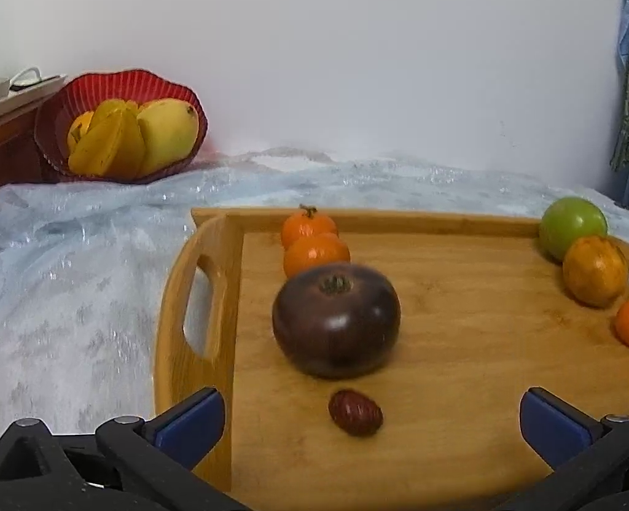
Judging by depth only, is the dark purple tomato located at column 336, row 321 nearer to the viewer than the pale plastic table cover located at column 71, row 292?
yes
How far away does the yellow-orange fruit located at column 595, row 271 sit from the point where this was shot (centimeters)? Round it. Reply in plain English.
Seen from the camera, the yellow-orange fruit located at column 595, row 271 lies at a depth of 27 centimeters.
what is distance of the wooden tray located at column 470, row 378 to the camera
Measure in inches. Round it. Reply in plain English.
The z-distance from the camera to the wooden tray located at column 470, row 378 is 9 inches.
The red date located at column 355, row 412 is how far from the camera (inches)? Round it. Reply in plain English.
From where the picture was taken, the red date located at column 355, row 412 is about 7 inches away.
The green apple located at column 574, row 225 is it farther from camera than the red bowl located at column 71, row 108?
no
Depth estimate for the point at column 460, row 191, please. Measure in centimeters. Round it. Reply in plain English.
In this image, the depth of the point at column 460, row 191 is roughly 51 centimeters.
